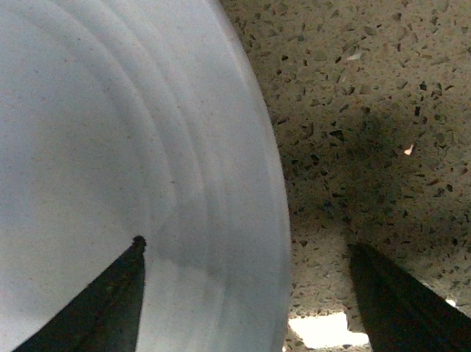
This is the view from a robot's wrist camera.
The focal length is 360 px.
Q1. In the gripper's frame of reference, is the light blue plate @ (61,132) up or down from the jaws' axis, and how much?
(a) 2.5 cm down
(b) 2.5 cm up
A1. (b)

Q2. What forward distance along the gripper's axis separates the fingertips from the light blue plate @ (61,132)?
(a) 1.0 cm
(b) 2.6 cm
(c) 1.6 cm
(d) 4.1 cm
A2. (b)

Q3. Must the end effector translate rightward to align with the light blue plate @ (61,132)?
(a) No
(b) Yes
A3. (a)

